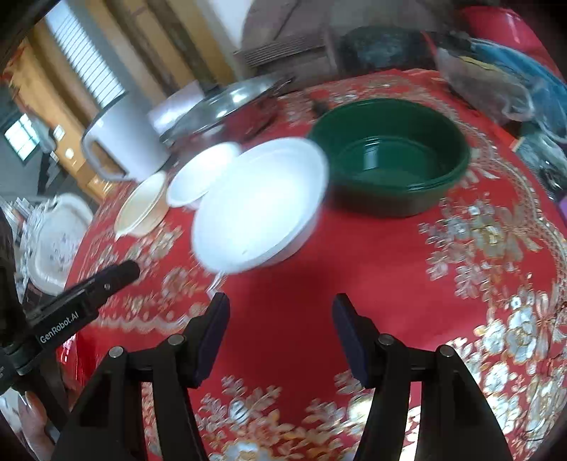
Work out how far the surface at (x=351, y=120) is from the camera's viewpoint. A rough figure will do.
approximately 24 centimetres
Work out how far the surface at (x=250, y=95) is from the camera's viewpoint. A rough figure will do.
approximately 41 centimetres
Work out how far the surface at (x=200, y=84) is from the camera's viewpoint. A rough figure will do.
approximately 75 centimetres
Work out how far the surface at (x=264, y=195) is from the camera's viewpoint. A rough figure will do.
approximately 26 centimetres
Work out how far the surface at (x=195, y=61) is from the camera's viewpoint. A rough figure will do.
approximately 67 centimetres
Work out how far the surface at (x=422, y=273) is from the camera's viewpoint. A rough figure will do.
approximately 16 centimetres
